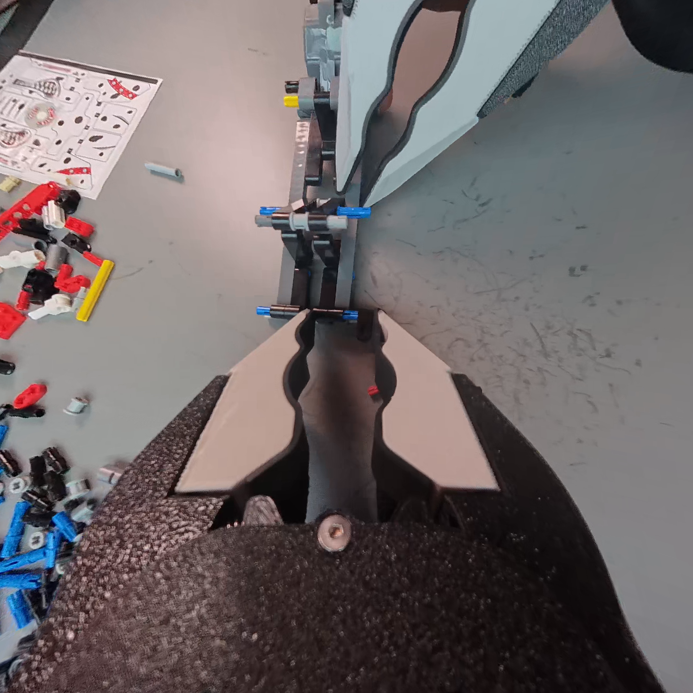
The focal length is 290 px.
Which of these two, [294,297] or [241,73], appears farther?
[241,73]

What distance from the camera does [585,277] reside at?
0.512ft

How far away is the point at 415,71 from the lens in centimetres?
19.8

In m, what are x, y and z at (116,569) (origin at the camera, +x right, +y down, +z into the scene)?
(-0.040, 0.038, 0.050)

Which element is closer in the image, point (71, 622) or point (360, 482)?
point (71, 622)

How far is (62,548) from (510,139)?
329 millimetres

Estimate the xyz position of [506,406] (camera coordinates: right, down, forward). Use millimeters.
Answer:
(79, 30, 144)

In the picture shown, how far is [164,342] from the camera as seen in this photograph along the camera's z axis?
0.546ft

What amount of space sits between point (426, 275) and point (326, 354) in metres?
0.072

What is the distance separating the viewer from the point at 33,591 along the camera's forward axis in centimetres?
13.7

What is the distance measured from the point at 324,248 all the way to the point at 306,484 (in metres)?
0.115

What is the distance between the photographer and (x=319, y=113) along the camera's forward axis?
150 mm

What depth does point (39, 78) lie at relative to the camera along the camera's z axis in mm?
222

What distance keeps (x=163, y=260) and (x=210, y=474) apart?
0.163 metres

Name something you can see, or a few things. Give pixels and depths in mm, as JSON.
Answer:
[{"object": "small black connector", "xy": [366, 324], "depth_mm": 155}]

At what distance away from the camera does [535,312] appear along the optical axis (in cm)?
15.4

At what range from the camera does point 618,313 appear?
0.150 metres

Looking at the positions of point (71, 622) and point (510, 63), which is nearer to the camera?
point (71, 622)
